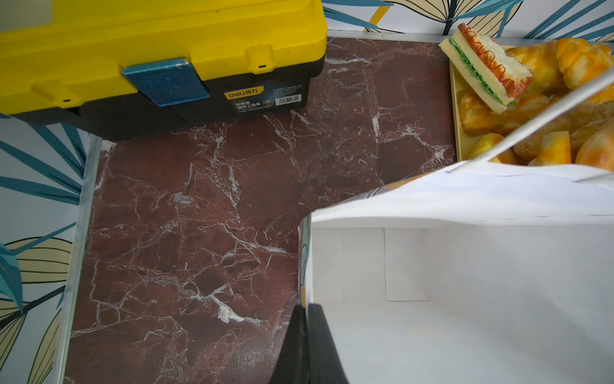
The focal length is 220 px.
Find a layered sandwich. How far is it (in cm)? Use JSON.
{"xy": [493, 72], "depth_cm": 33.2}
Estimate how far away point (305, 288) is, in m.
0.098
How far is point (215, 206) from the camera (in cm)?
35.0
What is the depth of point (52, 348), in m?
0.327
